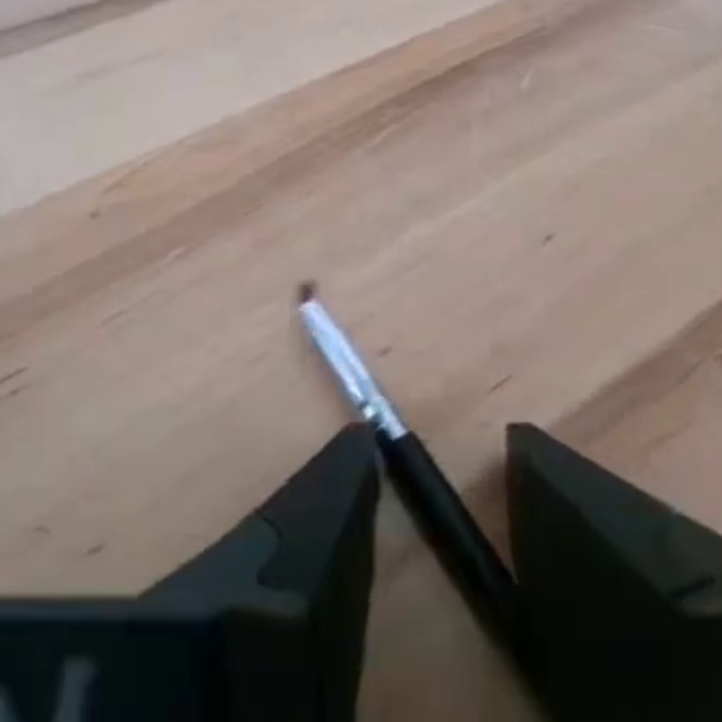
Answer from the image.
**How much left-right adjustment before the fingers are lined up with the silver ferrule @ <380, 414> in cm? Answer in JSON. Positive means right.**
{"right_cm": -1.0}

